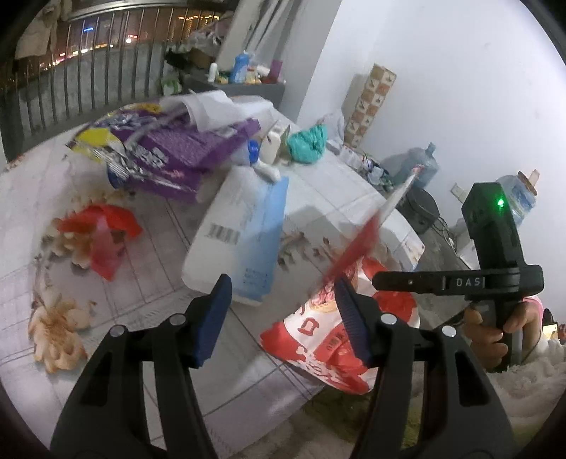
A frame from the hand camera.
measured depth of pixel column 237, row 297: 15.7 cm.
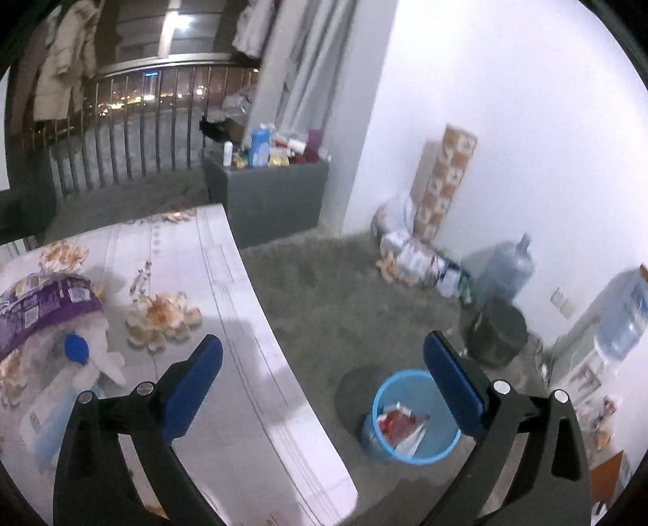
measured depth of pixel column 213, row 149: 198.2 cm.
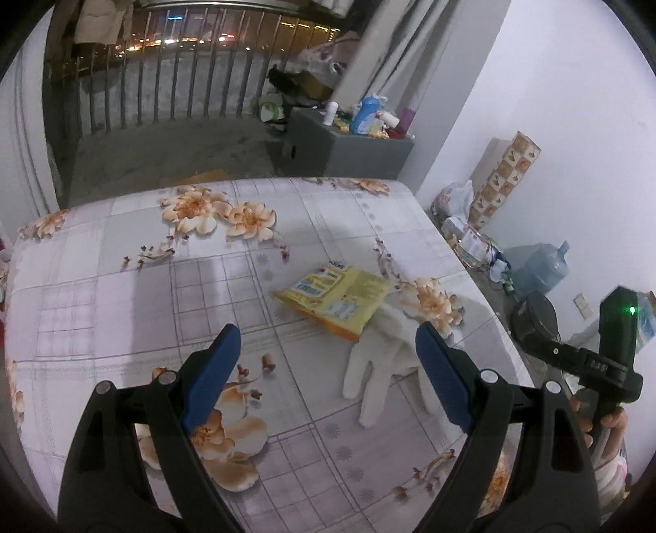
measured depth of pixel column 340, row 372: 22.6 cm.
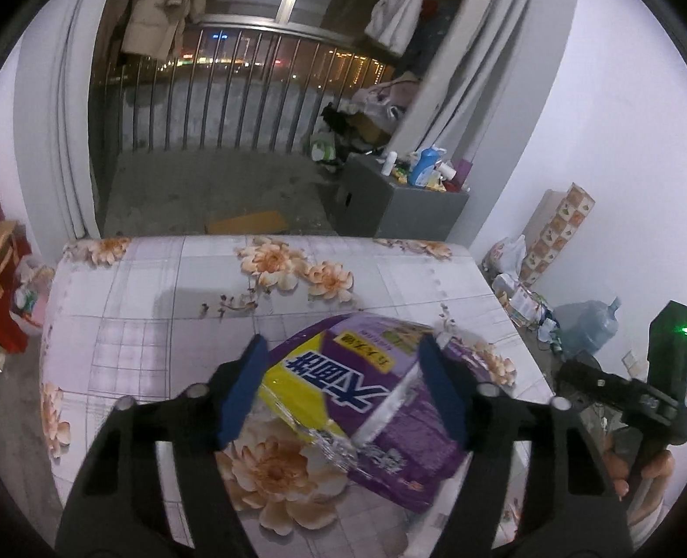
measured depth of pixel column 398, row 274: 43.9 cm.
